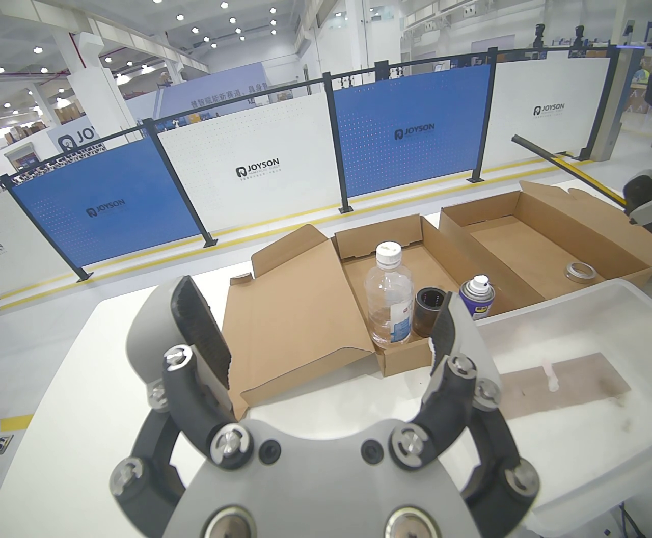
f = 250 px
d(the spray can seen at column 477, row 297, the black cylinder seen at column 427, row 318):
7.4 cm.
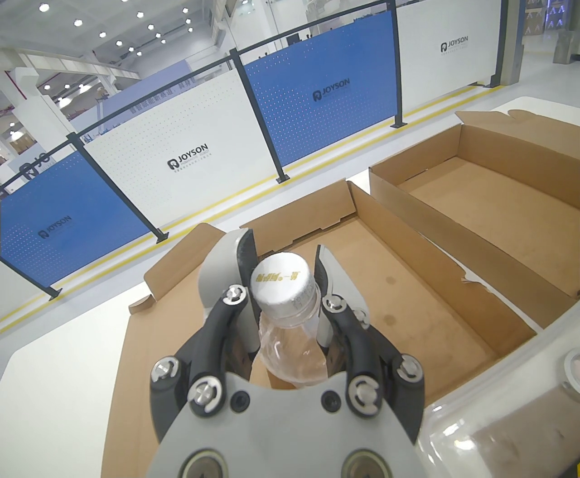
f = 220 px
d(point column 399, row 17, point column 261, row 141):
164.6 cm.
